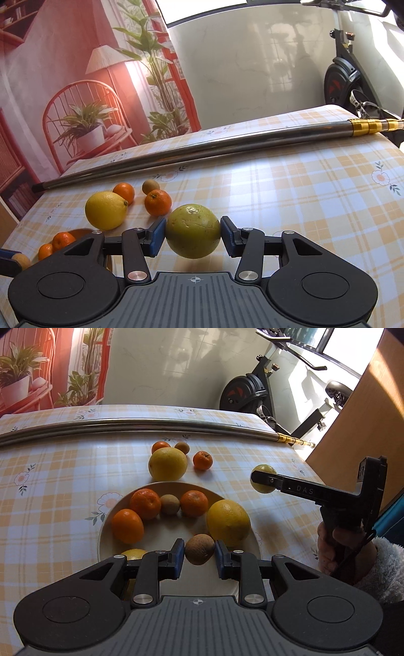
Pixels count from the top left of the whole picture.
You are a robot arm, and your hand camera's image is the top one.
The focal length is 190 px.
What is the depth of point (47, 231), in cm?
29.9
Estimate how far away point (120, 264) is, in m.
0.19
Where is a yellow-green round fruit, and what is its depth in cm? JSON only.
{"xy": [192, 231], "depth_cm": 12.0}
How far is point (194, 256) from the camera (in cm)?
12.6
